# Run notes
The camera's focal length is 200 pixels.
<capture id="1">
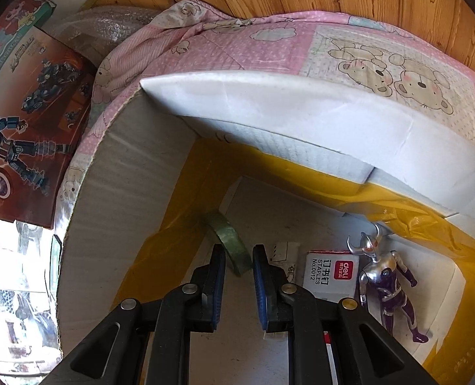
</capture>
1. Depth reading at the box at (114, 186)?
7.6 centimeters
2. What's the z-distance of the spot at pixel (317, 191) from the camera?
10.1 centimeters
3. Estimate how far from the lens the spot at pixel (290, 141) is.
6.4 centimeters
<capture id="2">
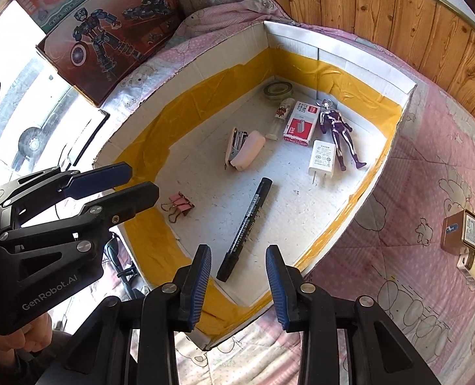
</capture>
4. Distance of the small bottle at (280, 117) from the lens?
27.1 centimeters
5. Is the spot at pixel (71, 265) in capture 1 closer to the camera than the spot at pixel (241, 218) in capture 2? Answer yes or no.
yes
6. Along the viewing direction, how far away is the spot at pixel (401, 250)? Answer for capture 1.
10.9 centimeters
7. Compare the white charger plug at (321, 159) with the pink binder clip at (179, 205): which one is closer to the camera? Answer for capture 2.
the white charger plug
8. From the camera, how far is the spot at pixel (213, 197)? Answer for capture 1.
14.7 centimeters
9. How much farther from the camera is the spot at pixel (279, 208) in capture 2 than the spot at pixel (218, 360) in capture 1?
10.3 centimeters
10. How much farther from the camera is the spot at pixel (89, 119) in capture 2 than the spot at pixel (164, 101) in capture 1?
39.3 centimeters
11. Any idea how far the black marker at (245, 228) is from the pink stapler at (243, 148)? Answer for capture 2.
10.1 centimeters
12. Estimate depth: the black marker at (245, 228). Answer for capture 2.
23.4 centimeters
